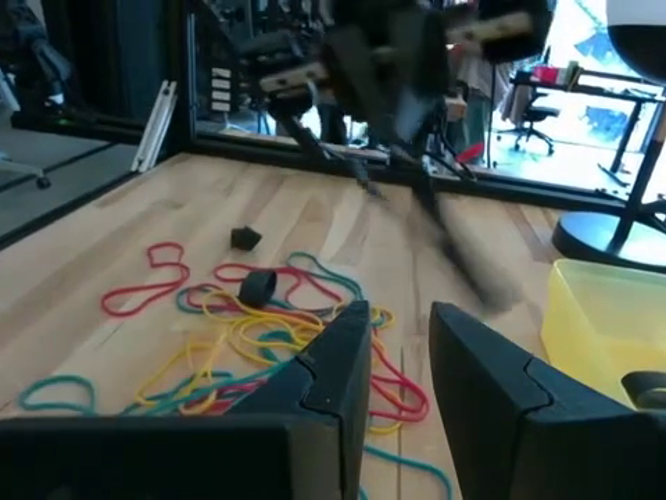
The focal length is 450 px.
what's the real distance the point at column 604, row 307 to the point at column 576, row 288
Report lengths in cm. Answer in JSON.
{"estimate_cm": 3}
Q: distance between the point at column 312, row 70 and the point at column 512, row 450? Report lengths in cm. Answer in JSON.
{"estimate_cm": 27}
Between the point at column 60, row 406 and the point at column 147, row 363, what's the distance? Report lengths in cm. Answer in JSON.
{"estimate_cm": 5}
Depth estimate for the point at column 60, row 406, please. Report lengths in cm. Answer in JSON.
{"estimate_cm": 28}
How far back is the point at column 576, row 288 relative to the point at column 512, row 450, as seen by the camera? Report lengths in cm. Answer in JSON.
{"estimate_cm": 31}
